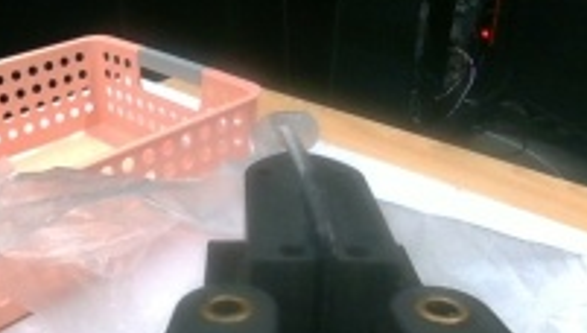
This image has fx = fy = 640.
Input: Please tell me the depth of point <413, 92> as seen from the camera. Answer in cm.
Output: Somewhere near 176.6 centimeters.
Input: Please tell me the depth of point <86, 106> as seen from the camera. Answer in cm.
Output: Somewhere near 55.6 centimeters.
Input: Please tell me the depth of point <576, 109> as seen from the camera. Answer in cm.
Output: Somewhere near 180.2 centimeters.
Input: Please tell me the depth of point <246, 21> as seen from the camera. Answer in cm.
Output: Somewhere near 149.4 centimeters.
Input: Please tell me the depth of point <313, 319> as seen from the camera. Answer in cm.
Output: Somewhere near 8.4 centimeters.
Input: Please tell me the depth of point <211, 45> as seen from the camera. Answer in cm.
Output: Somewhere near 151.8 centimeters.
